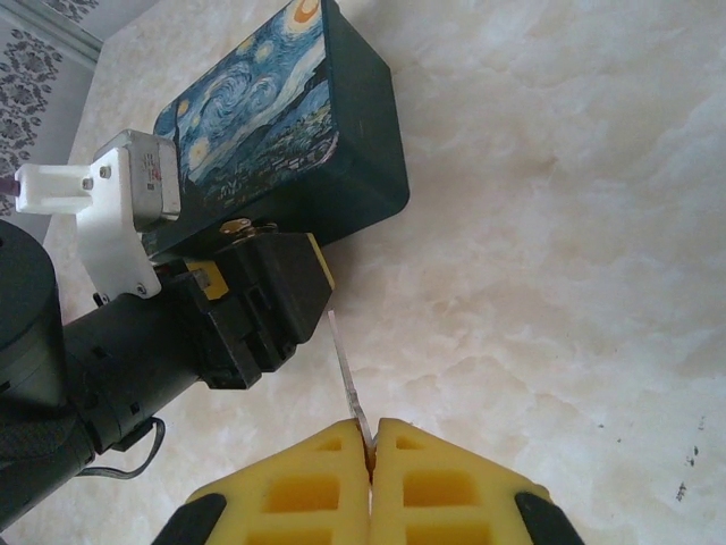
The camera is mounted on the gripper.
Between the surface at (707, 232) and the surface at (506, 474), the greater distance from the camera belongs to the surface at (707, 232).
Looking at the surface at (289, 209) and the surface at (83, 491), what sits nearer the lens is the surface at (289, 209).
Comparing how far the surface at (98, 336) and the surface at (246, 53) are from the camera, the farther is the surface at (246, 53).
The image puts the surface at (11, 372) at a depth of 11 centimeters.
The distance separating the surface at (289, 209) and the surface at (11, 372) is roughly 16 centimeters.
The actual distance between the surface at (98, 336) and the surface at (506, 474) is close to 18 centimeters.
